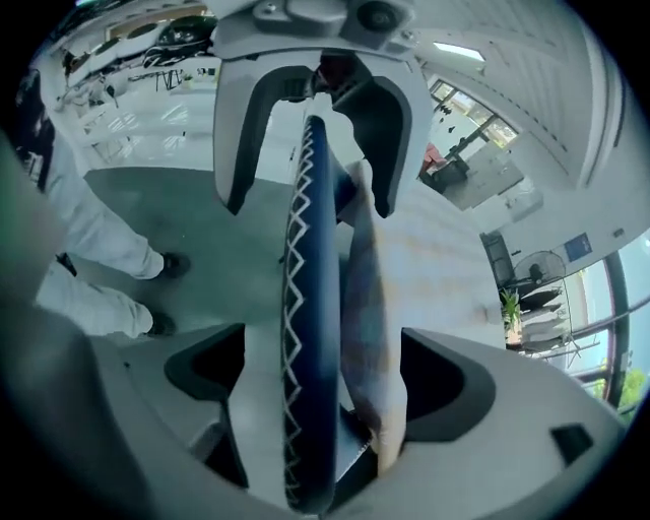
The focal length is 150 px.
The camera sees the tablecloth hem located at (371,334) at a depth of 16.3 cm.
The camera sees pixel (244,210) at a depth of 94.2 cm.
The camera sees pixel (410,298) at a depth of 17.2 cm.
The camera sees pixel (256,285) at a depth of 81.5 cm.
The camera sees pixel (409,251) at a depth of 20.6 cm.
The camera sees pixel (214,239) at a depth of 80.3 cm.
